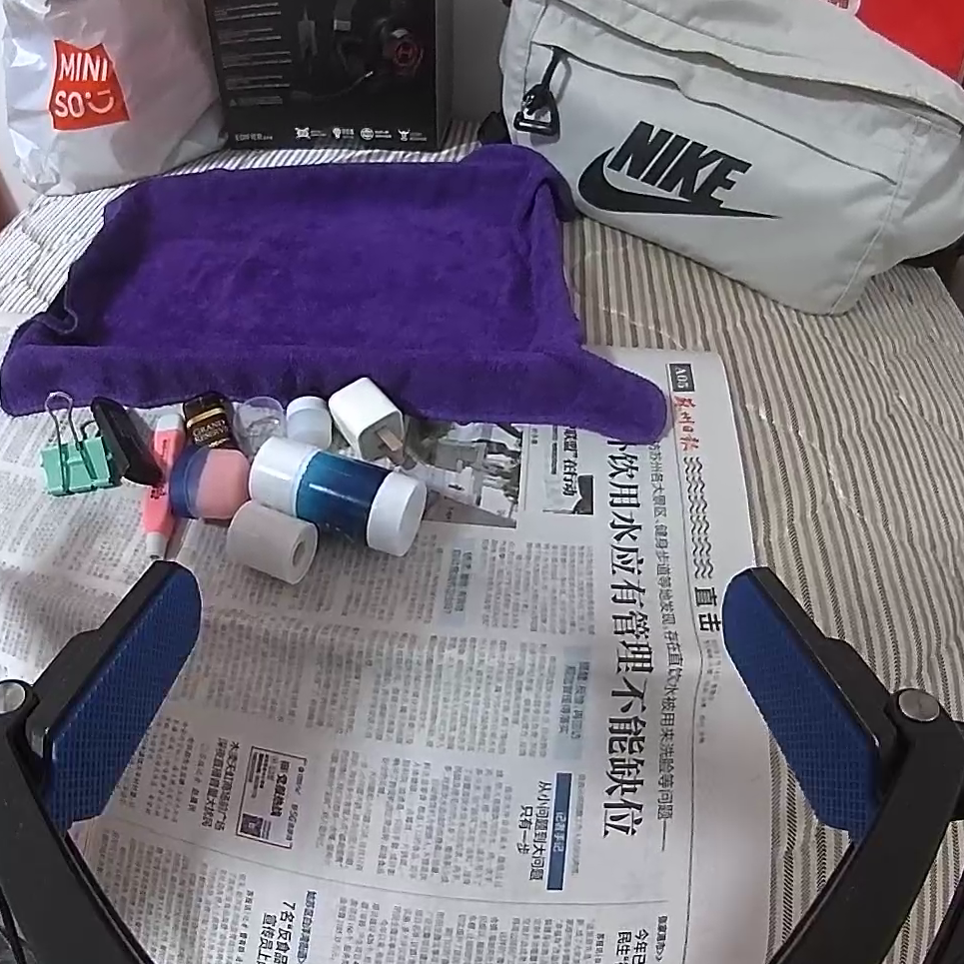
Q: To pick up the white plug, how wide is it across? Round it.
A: Approximately 0.03 m.
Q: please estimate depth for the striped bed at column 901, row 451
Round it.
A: Approximately 0.30 m.
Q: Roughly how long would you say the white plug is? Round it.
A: Approximately 0.05 m.
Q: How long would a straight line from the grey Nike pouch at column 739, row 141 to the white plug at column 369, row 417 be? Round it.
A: Approximately 0.29 m.
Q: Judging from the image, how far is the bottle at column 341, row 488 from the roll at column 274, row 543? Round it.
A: Approximately 0.04 m.
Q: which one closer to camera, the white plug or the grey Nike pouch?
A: The white plug.
